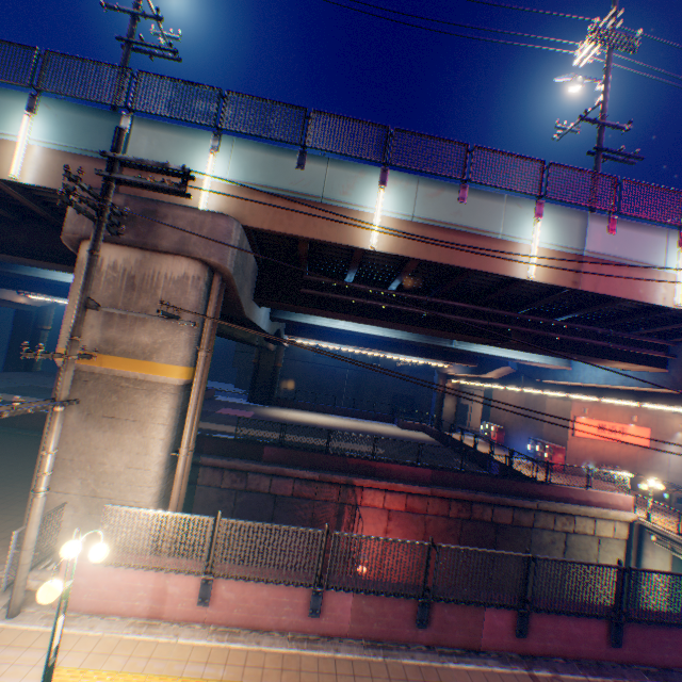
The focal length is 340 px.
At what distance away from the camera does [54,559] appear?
27.1 ft

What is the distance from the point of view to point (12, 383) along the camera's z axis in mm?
28047

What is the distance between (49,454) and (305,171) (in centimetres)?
931

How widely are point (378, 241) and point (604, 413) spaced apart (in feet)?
94.8

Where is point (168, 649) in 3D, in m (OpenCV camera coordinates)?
(-3.23, 5.79, 6.40)

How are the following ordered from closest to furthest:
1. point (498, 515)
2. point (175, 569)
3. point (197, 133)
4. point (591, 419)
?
point (175, 569), point (197, 133), point (498, 515), point (591, 419)

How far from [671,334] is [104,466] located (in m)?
21.1

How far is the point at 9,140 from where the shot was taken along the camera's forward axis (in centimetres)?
941

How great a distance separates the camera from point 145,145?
31.9ft

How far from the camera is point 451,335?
1458 cm

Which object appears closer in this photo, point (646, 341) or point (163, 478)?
point (163, 478)

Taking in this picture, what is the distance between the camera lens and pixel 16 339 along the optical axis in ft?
120

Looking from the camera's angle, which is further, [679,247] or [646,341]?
[646,341]

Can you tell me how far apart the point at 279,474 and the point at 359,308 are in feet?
32.6

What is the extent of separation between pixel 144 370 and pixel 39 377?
112ft

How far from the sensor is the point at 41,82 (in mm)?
9445

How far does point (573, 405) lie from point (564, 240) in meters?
22.7

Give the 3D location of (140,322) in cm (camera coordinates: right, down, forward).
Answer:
(-514, -48, 872)

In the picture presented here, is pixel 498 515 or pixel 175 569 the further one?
pixel 498 515

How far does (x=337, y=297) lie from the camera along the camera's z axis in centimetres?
1315

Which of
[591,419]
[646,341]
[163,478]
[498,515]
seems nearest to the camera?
[163,478]

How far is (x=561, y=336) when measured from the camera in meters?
13.9

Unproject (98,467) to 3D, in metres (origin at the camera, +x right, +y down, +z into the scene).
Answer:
(-6.02, 3.14, 8.47)
